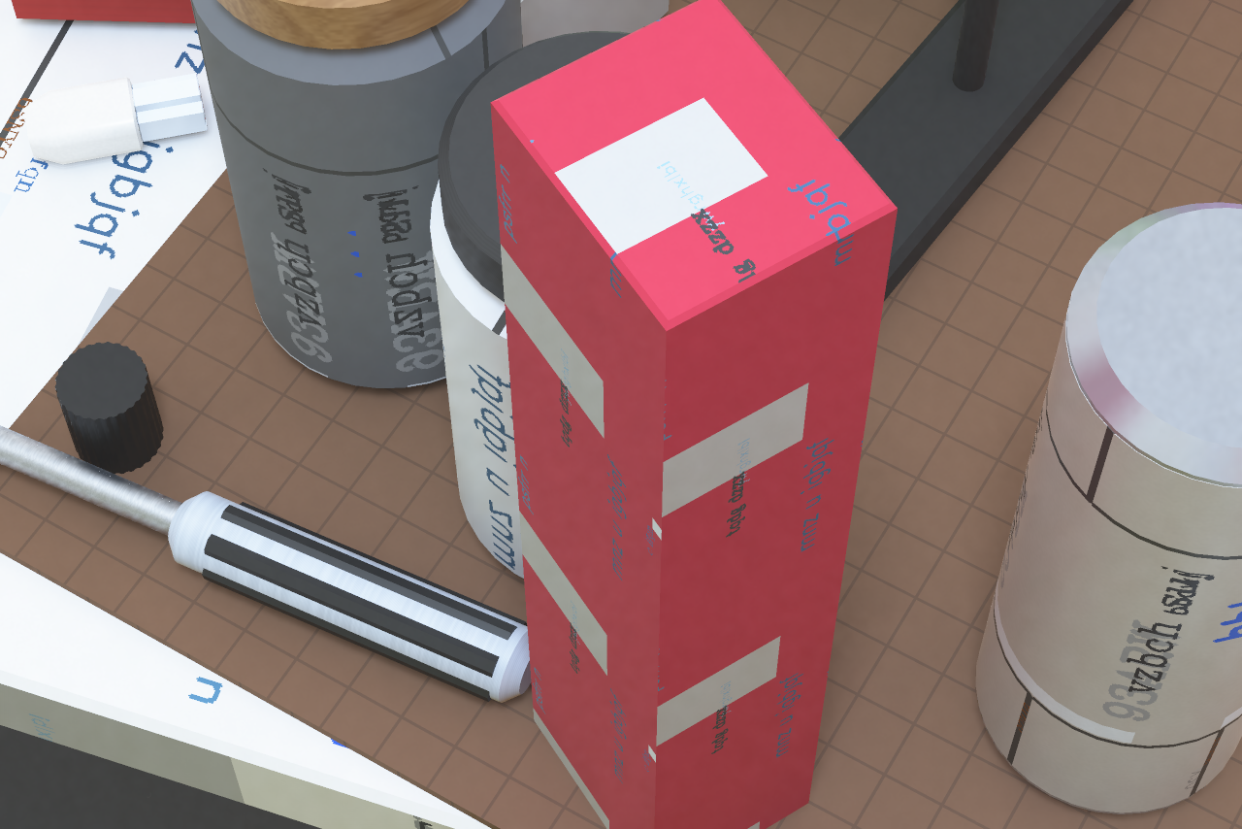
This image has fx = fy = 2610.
Next: overall length of the cap.
28 millimetres
Planning a pinch grasp on the cap: how wide is it?
19 millimetres
Let me know the depth of the box at (684, 413).
351 millimetres
